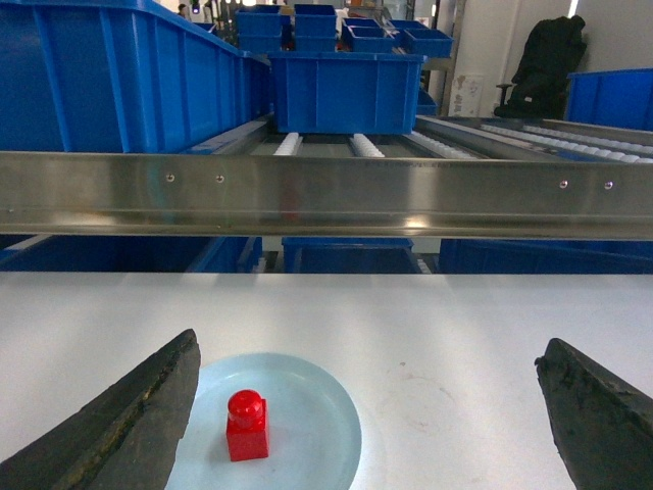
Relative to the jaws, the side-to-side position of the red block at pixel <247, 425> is 0.078 m to the left.
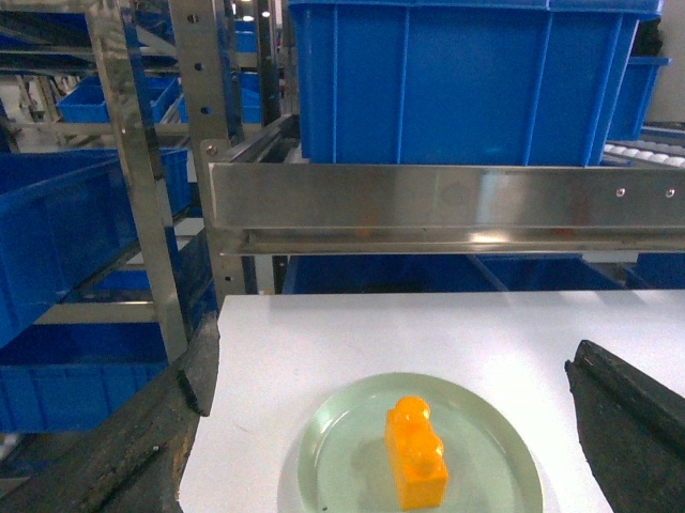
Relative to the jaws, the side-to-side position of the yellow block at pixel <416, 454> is 0.037 m to the right.
